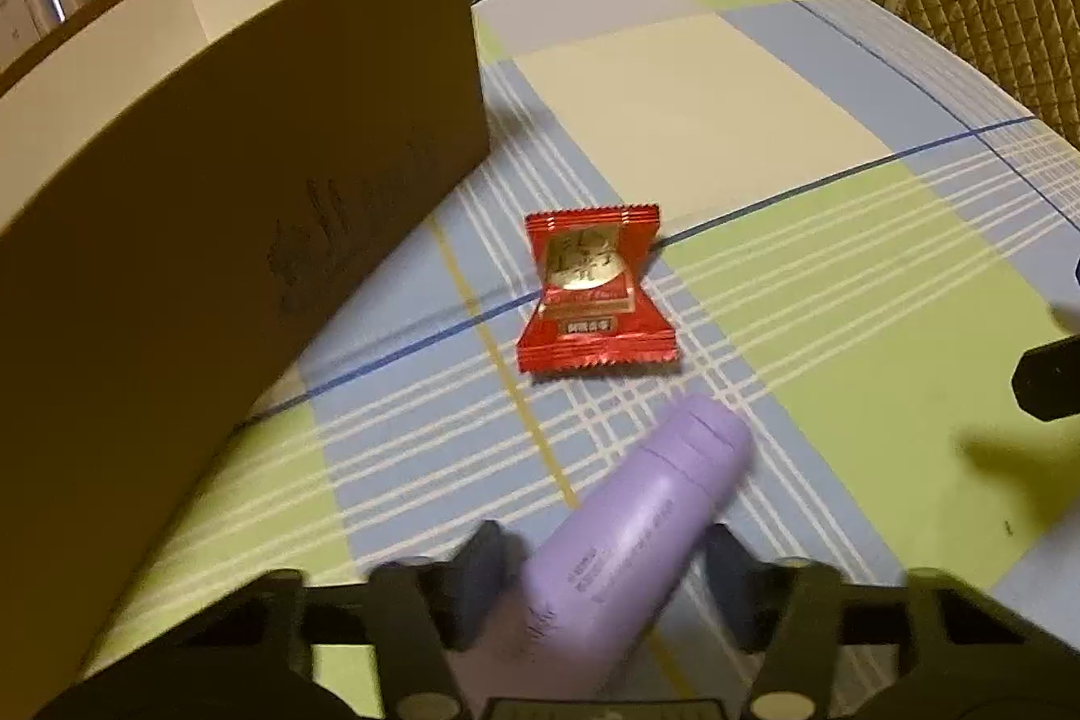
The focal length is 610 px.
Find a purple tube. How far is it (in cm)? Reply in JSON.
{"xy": [597, 582], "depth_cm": 14.3}
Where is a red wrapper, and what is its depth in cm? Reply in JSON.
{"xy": [592, 317], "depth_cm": 19.4}
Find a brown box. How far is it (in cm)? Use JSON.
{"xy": [190, 177], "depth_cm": 13.2}
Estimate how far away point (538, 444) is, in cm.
19.2
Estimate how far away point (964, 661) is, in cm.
6.2
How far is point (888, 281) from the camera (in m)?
0.226
